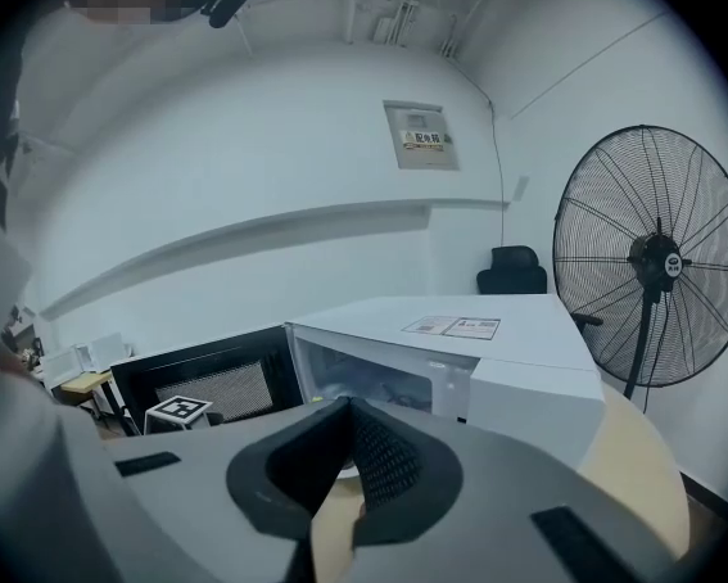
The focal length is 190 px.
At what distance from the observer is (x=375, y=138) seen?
3.421 ft

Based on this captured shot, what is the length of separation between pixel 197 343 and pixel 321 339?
0.23 meters

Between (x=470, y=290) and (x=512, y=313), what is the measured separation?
120.1 cm

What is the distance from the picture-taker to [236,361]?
1.017 ft

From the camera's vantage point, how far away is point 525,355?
4.42 inches

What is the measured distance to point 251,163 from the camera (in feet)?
3.02

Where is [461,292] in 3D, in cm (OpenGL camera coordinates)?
(66.5, 0.0, -126.1)

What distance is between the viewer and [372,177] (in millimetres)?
1054

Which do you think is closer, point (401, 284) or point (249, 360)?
point (249, 360)

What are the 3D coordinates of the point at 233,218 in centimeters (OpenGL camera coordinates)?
(-72.8, 42.0, -92.5)

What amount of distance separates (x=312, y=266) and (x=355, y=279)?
27.6 centimetres

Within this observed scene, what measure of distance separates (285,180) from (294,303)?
0.73m

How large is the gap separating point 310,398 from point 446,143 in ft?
5.45

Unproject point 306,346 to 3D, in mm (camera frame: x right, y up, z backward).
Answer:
(-116, -111, -372)

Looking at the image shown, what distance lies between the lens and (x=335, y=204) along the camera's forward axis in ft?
3.37

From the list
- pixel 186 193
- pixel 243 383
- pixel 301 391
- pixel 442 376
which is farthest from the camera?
pixel 186 193

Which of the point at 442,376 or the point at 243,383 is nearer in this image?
the point at 442,376

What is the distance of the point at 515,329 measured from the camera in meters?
0.16

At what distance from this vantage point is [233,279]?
107.0cm

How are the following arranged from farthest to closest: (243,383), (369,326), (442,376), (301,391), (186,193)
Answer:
1. (186,193)
2. (301,391)
3. (243,383)
4. (369,326)
5. (442,376)

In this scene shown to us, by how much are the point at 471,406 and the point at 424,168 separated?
1.37 m

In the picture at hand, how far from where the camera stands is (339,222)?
1.18m
